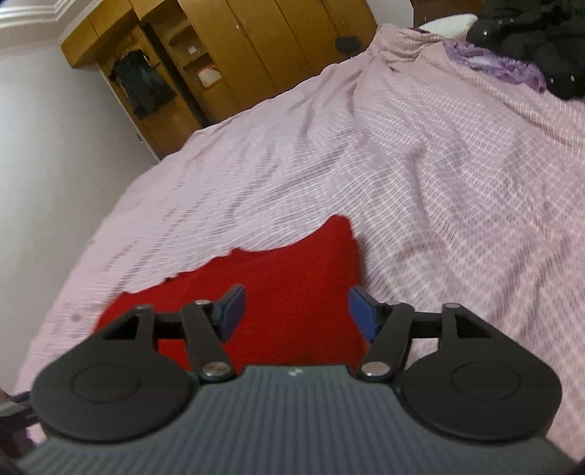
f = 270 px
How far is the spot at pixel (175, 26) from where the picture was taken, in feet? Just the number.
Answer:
7.4
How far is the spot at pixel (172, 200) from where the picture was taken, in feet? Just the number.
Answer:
2.4
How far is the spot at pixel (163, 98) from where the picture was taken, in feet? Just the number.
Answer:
8.4
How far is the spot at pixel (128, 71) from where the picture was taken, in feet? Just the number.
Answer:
7.5
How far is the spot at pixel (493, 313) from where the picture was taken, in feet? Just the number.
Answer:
0.5
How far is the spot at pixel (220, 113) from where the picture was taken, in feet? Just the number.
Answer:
8.8
